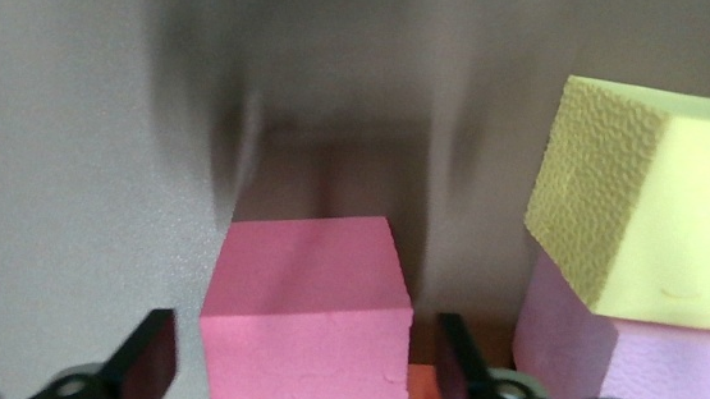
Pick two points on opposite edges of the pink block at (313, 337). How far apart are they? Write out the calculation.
True span ~ 5.4 cm
Opposite edges: (204, 337), (407, 337)
Span in pixels = 407 - 204 = 203 px
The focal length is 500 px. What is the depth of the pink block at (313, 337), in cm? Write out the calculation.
Depth = focal length * true span / span in pixels = 500 * 5.4 / 203 = 13.3 cm
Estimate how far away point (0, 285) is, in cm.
19.0
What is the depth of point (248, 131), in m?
0.175
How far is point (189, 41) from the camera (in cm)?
16.4
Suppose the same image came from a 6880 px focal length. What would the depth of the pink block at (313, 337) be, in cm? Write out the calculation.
Depth = focal length * true span / span in pixels = 6880 * 5.4 / 203 = 183.0 cm
